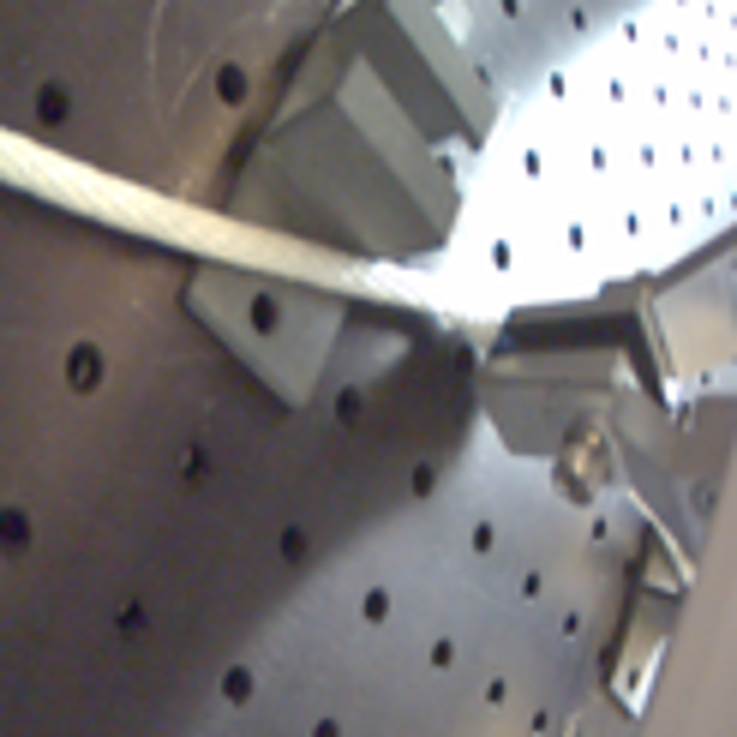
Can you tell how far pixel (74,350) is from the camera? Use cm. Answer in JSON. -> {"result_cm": 10.8}
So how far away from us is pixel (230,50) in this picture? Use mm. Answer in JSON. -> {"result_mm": 114}
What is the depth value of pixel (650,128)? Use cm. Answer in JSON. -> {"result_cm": 21.0}
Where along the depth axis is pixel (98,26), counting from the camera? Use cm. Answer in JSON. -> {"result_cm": 9.8}
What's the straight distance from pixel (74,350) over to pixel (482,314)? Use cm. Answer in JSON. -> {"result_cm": 9.2}
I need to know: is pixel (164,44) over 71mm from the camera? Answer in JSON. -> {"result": true}
